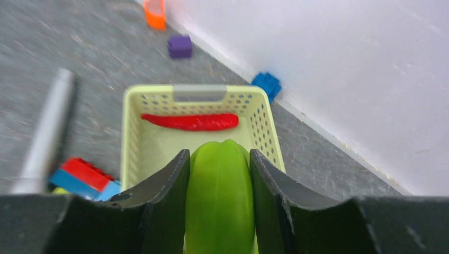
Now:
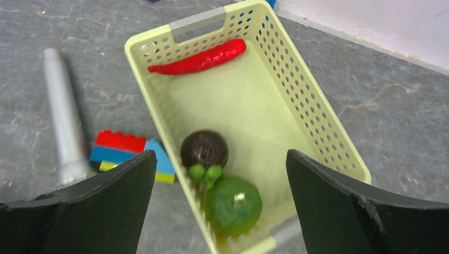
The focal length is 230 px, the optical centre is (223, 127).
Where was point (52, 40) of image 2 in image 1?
[74, 62]
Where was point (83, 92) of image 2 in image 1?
[77, 115]
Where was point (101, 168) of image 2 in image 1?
[53, 192]
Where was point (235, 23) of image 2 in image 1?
[234, 101]
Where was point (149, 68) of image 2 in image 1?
[142, 115]
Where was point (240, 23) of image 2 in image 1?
[238, 102]
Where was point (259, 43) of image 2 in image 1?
[252, 123]
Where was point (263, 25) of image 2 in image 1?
[258, 110]
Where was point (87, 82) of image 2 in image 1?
[85, 107]
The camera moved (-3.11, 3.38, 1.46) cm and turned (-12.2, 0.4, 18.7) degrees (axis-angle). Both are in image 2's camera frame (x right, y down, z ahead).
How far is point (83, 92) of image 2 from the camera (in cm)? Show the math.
Same point in image 1: (77, 115)
Lens distortion: small
With the camera's turn undone = (77, 115) rotated by (12.2, -0.4, -18.7) degrees = (69, 115)
Disparity in y = 115 - 92 = 23 px
Pixels from centre = 115 - 127 = -12 px
Depth = (focal length * move down - pixels from centre * move ahead) / disparity = (230 * 3.38 - (-12) * 1.46) / 23 = (777.4 - (-17.52)) / 23 = 794.92 / 23 = 34.6 cm
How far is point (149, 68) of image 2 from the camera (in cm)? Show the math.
Same point in image 1: (142, 115)
Lens distortion: small
With the camera's turn undone = (142, 115) rotated by (12.2, -0.4, -18.7) degrees = (131, 93)
Disparity in y = 93 - 68 = 25 px
Pixels from centre = 93 - 127 = -34 px
Depth = (focal length * move down - pixels from centre * move ahead) / disparity = (230 * 3.38 - (-34) * 1.46) / 25 = (777.4 - (-49.64)) / 25 = 827.04 / 25 = 33.1 cm
